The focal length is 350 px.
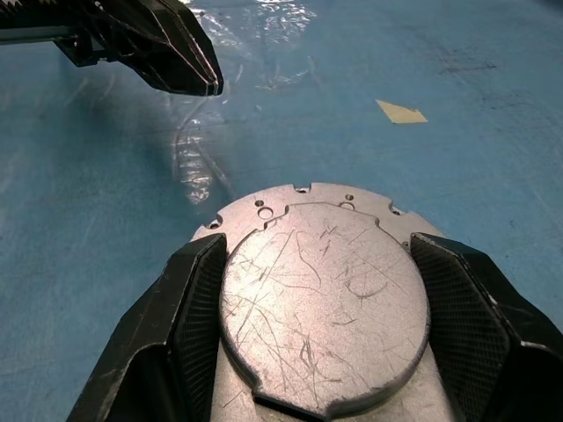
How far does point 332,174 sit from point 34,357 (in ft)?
0.506

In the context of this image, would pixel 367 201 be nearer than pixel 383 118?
Yes

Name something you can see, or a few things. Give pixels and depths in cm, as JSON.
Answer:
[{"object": "lid", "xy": [325, 307], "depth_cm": 8.3}]

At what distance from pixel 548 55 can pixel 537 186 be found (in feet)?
0.625

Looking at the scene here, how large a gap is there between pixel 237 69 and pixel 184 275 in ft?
0.745

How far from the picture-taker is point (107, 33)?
13.3 centimetres

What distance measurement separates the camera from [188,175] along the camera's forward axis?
7.35 inches

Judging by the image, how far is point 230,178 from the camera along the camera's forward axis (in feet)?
0.615

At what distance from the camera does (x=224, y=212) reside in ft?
0.371

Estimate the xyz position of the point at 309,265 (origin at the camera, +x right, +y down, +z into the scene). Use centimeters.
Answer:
(0.8, 1.4, 9.1)

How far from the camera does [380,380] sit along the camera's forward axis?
0.235 ft

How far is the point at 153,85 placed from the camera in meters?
0.136

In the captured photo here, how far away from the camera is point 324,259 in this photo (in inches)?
3.64

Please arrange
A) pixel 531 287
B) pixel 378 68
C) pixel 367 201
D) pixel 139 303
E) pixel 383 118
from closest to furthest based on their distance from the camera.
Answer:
1. pixel 139 303
2. pixel 367 201
3. pixel 531 287
4. pixel 383 118
5. pixel 378 68

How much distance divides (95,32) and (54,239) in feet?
0.298

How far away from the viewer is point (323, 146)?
209 mm

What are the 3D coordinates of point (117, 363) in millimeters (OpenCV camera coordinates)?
(-27, 25, 58)

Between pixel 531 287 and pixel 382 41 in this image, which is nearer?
pixel 531 287
